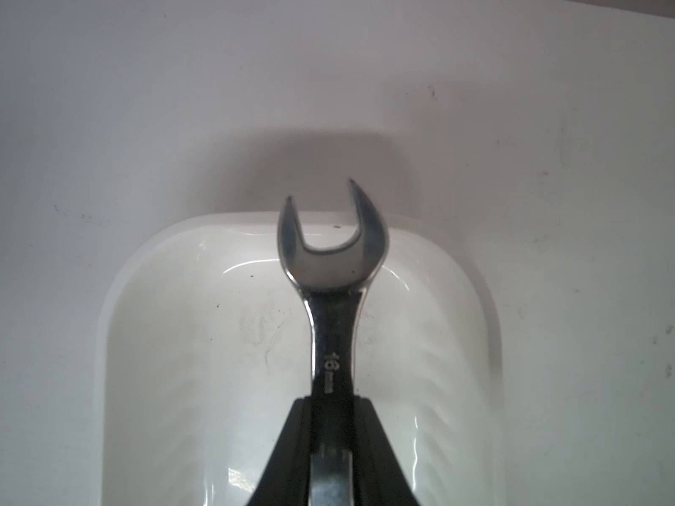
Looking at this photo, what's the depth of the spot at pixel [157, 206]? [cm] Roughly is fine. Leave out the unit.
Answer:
17
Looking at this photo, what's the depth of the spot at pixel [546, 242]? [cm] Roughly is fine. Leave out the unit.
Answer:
19
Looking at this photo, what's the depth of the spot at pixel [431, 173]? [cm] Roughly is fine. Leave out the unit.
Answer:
18
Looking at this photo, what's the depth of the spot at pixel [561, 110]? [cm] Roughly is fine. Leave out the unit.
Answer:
19
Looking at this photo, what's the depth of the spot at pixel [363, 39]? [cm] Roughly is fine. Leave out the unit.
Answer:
18
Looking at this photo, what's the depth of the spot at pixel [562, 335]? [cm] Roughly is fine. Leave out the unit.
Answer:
18
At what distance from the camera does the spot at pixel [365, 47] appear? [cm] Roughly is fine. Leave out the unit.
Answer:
18
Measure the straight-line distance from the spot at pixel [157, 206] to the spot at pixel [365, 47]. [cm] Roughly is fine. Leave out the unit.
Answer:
16
